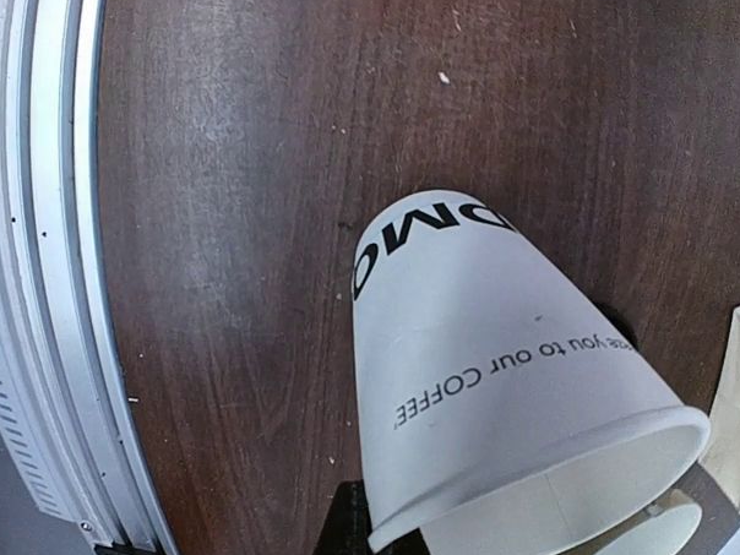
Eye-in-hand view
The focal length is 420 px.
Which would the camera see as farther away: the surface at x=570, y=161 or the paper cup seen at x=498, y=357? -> surface at x=570, y=161
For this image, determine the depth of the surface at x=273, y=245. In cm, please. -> 17.9
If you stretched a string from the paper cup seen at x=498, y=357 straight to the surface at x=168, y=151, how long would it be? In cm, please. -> 15.9
